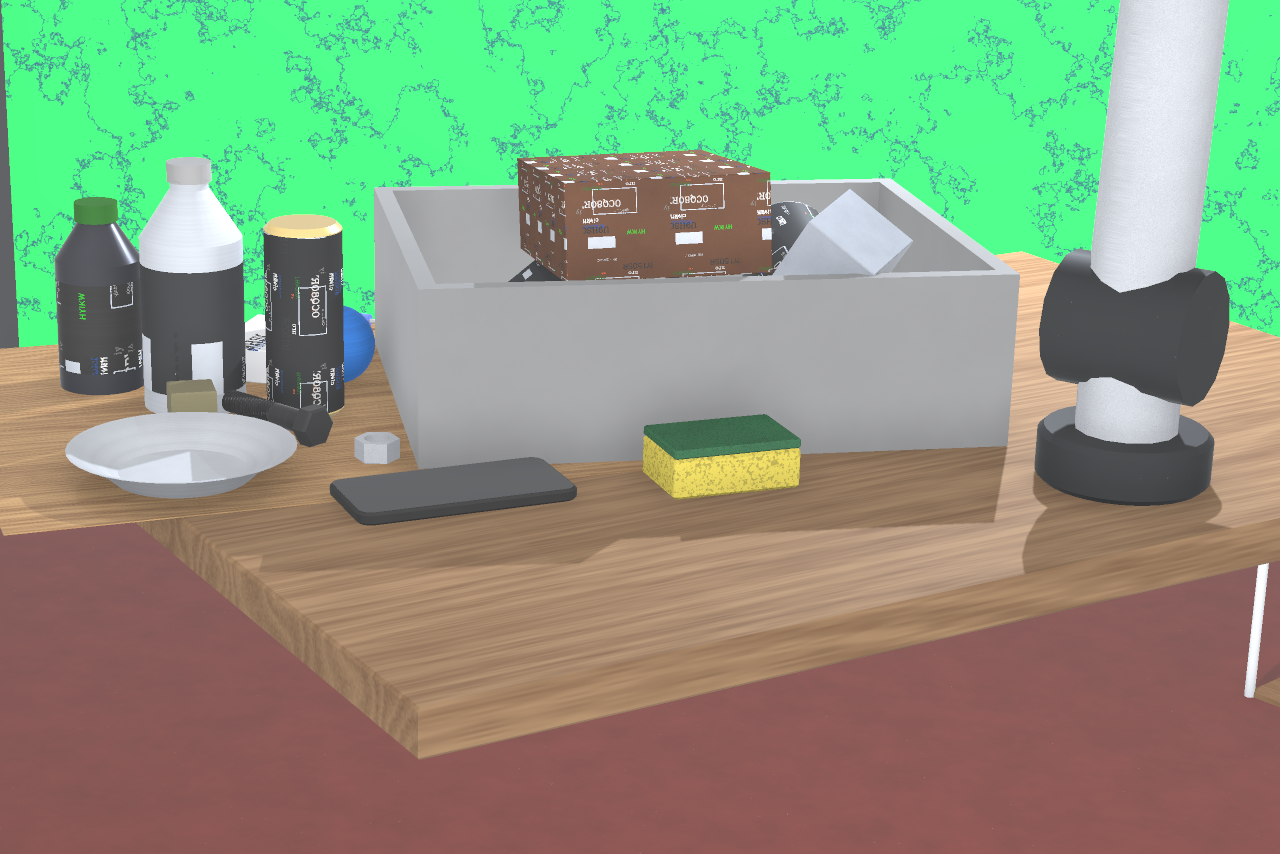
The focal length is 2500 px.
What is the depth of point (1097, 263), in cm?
158.8
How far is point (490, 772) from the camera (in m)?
2.867
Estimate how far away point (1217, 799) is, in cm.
284.7
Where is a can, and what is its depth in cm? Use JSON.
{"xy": [304, 311], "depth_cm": 168.4}
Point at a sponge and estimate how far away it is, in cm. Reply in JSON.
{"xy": [721, 456], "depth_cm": 158.1}
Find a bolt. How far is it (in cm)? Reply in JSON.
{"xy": [295, 420], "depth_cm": 165.5}
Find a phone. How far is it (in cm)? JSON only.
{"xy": [451, 490], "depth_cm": 155.8}
